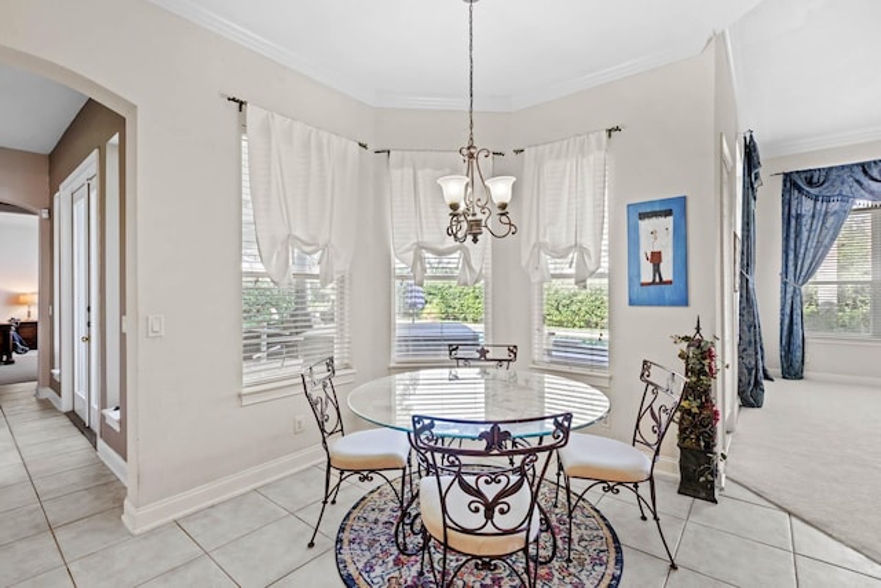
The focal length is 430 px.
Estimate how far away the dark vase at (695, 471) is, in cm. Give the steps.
Edge pixels: (698, 449), (698, 499)
Physical span ≈ 31.2 cm
Span in the image = 499 − 449 = 50 px
Distance from the camera = focal length × physical span ÷ span in the image = 430 × 31.2 ÷ 50 = 268.3 cm
